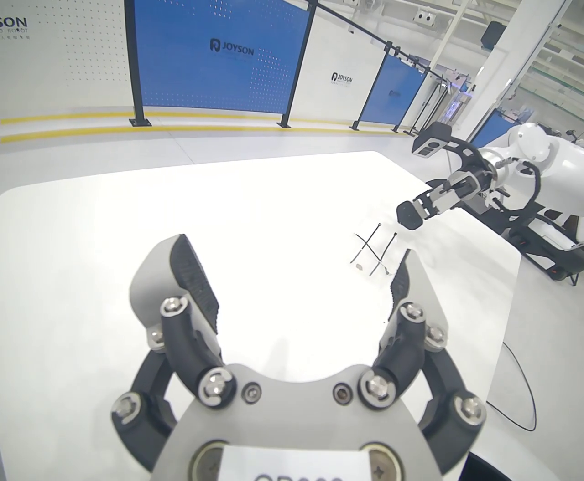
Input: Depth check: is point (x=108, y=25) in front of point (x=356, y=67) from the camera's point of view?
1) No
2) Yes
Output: 2) Yes
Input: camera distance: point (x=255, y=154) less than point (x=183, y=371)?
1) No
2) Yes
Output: 1) No
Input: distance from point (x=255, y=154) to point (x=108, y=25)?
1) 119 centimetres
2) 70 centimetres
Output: 1) 119 centimetres
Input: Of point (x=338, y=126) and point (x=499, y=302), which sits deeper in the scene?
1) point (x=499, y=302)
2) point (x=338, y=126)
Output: 2) point (x=338, y=126)
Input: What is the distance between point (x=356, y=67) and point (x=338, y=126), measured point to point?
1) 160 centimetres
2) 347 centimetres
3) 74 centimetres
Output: 3) 74 centimetres
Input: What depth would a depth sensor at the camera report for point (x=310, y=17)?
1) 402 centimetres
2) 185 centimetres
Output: 2) 185 centimetres
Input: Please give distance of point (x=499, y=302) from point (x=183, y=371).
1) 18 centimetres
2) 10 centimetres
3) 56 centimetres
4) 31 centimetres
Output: 3) 56 centimetres
